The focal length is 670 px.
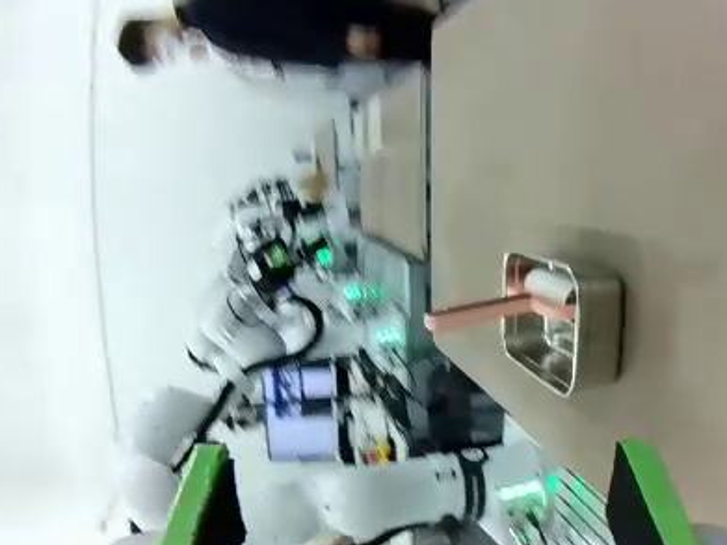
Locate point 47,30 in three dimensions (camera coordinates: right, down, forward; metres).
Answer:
(-2.084, -1.554, 3.877)

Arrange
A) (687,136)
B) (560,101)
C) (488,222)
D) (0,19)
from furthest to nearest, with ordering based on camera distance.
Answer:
(0,19)
(488,222)
(560,101)
(687,136)

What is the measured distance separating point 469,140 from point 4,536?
4193 mm

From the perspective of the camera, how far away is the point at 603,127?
631 mm

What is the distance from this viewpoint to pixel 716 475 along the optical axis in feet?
1.529

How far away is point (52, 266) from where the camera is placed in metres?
4.101

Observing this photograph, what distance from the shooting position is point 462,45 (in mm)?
1046

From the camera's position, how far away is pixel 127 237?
418.7 cm

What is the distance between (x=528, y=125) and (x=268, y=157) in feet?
11.907

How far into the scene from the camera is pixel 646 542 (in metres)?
0.105

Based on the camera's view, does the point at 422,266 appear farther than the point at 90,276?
No

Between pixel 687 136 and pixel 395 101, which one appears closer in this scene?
pixel 687 136

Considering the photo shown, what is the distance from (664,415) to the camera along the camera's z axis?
0.541 metres

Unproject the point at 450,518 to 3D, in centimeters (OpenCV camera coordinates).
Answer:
(14.5, 42.6, 110.9)

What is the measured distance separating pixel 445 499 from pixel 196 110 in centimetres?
359.8

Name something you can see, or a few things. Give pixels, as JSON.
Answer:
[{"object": "pan", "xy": [564, 320]}]

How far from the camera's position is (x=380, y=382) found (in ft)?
8.603

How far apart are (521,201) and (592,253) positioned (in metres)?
0.197
